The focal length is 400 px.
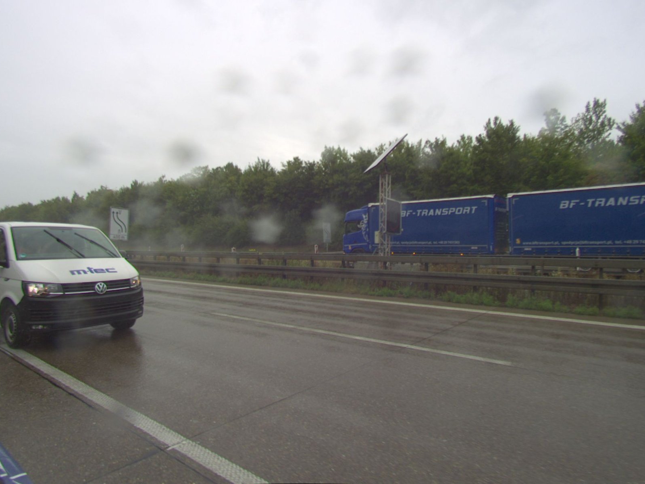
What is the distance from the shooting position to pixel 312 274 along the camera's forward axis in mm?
13542

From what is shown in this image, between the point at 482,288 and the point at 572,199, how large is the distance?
12.0 m

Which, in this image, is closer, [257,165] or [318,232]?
[318,232]

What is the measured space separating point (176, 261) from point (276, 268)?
270 inches

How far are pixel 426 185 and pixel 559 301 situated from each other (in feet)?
102

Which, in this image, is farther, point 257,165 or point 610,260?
point 257,165

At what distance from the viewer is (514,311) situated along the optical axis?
9.07m

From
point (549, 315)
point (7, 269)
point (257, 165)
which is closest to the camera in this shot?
point (7, 269)

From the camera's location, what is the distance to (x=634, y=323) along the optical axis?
7407 millimetres

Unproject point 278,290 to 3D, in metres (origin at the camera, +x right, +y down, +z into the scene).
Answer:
(-1.53, 1.61, 13.75)

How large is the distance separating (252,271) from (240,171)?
166ft

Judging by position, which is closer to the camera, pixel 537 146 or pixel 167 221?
pixel 537 146

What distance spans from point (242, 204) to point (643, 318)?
52.0 meters

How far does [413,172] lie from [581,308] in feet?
110

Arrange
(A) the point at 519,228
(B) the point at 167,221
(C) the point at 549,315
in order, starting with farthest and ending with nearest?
(B) the point at 167,221
(A) the point at 519,228
(C) the point at 549,315

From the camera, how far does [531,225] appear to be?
2099 cm

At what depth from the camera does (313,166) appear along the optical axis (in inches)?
1967

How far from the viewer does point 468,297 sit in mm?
10077

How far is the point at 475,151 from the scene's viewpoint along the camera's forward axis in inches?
1486

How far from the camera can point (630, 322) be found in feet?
24.4

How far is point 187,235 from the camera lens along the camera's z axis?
60.9 m

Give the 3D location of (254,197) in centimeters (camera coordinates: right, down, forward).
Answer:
(-925, -583, 5417)

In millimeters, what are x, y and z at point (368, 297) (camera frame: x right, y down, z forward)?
(1299, 1525, 11529)
